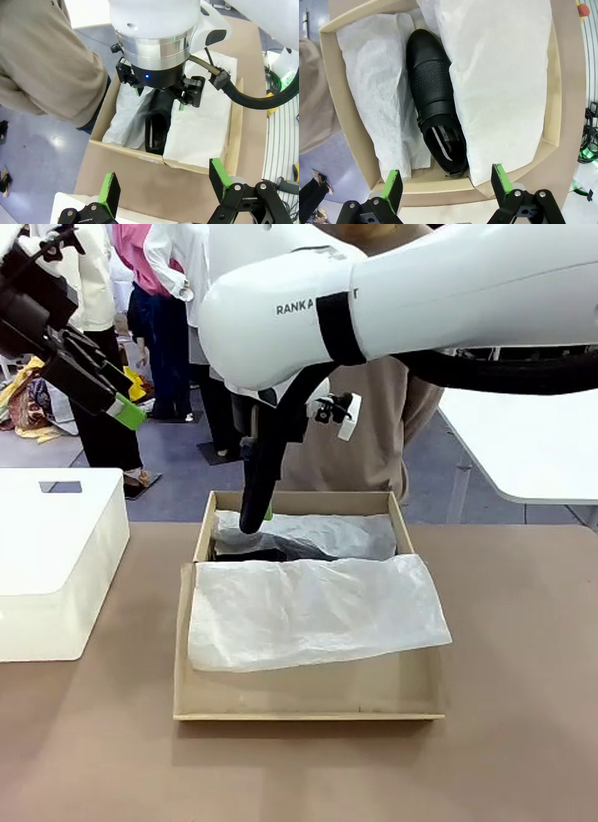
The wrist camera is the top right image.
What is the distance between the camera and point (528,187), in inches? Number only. 14.4
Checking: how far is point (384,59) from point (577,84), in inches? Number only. 13.6
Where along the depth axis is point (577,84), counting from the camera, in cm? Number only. 26.0
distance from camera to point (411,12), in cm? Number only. 21.5
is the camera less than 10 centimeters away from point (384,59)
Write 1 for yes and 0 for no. 0
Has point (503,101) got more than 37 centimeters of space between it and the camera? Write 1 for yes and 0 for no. 0
